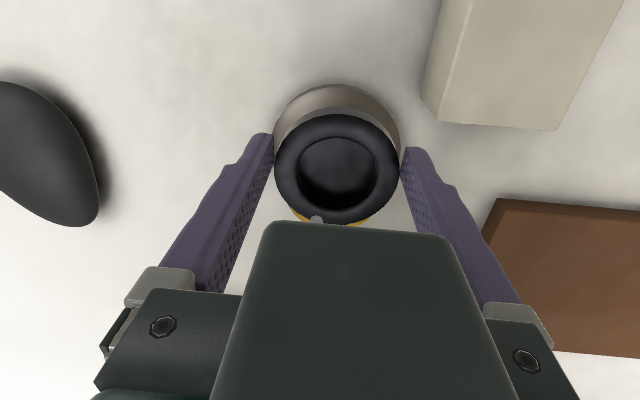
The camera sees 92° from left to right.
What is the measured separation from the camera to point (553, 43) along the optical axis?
15.3 cm

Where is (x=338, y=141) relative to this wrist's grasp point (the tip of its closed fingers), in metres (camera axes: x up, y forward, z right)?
(0.007, 0.003, 0.000)

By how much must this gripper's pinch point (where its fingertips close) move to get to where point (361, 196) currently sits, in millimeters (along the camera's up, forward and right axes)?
(-23, 13, 14)

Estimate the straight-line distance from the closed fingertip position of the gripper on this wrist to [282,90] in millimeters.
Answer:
86

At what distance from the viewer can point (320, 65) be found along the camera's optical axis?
8.34 inches

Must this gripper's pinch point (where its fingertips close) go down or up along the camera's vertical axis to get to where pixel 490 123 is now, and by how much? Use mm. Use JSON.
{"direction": "up", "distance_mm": 19}

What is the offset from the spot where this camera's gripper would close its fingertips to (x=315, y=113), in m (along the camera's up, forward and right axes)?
(0.019, -0.012, -0.012)

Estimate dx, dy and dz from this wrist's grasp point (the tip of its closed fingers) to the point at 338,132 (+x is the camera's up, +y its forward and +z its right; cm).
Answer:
(0.9, -1.5, -0.1)

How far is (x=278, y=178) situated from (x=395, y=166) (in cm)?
6.3

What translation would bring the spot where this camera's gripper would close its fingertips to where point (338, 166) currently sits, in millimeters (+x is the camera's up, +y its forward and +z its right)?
(-5, 11, 1)

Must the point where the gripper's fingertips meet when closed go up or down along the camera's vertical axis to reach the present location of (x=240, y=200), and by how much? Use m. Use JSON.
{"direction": "down", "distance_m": 0.025}

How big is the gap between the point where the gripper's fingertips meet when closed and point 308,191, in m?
0.030

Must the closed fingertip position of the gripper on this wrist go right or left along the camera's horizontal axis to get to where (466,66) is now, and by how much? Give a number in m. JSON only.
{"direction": "right", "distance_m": 0.067}

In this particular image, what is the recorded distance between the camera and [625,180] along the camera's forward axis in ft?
0.808

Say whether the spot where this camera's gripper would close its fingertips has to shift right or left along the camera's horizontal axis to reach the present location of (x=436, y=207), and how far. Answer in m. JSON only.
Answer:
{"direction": "right", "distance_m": 0.034}

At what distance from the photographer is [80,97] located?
234 millimetres

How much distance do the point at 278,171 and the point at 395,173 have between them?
6.3 centimetres

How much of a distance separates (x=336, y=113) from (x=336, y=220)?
0.064 metres

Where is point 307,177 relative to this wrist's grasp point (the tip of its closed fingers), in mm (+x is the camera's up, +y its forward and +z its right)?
(-11, 16, -17)

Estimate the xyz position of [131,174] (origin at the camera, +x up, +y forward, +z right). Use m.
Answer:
(0.022, 0.269, -0.164)
